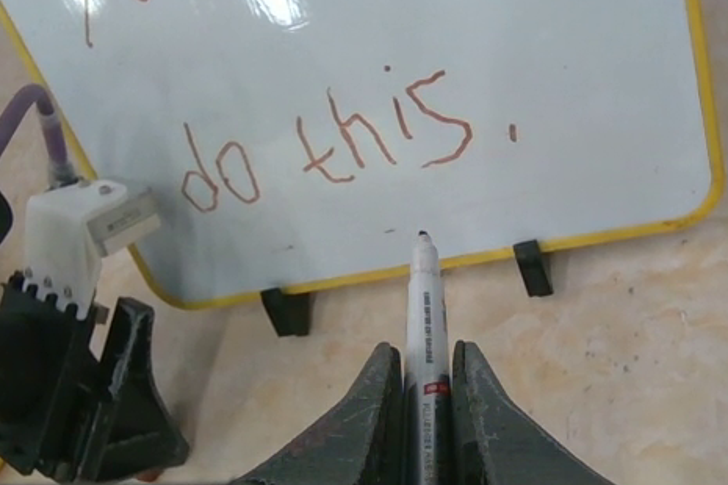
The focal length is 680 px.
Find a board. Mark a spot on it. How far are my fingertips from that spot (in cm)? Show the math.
Where the fingertips would meet: at (433, 356), depth: about 14.9 cm
Board: at (570, 24), depth: about 30.2 cm
Ahead = object depth - fingertip depth = 30.2 - 14.9 = 15.3 cm
Right of the fingertips: about 5.7 cm
Down from the fingertips: about -12.7 cm
Straight-line distance = sqrt(ahead^2 + right^2 + down^2) = sqrt(15.3^2 + 5.7^2 + (-12.7)^2) = 20.7 cm
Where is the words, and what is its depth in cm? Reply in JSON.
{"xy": [327, 149], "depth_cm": 35.9}
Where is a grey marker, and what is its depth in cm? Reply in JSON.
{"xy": [423, 305], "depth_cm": 16.7}
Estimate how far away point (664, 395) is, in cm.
33.8
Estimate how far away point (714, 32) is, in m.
0.41
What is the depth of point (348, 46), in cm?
33.0
